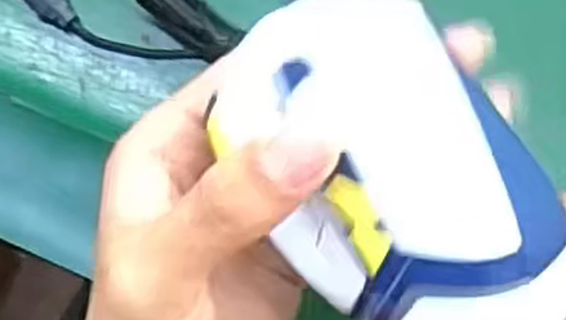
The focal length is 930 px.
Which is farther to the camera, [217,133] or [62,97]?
[62,97]

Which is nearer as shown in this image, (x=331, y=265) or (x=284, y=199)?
(x=284, y=199)

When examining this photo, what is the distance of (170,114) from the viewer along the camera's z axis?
25.9 centimetres

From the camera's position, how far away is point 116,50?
14.17 inches

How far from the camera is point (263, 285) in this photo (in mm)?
290

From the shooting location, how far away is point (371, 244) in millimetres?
231

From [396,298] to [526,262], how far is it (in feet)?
0.109

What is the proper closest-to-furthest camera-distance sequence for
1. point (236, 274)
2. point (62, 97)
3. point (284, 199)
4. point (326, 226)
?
point (284, 199)
point (326, 226)
point (236, 274)
point (62, 97)

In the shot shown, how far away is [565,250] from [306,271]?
0.228ft

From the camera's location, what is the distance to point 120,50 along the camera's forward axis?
360mm

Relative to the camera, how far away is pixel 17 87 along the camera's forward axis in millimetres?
351

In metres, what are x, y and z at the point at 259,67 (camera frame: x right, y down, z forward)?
(-0.006, -0.023, 0.233)

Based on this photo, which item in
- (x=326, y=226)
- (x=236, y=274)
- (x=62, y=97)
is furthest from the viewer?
(x=62, y=97)

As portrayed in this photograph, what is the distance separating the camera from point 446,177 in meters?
0.227

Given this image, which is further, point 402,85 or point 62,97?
point 62,97

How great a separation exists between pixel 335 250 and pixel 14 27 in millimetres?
183

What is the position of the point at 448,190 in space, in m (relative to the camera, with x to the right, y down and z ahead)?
(0.040, 0.007, 0.228)

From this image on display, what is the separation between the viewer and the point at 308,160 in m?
0.213

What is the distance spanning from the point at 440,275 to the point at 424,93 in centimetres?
4.5

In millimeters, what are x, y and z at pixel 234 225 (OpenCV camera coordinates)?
(-11, 15, 213)

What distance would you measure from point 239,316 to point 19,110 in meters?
0.128

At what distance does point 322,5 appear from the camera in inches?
8.92
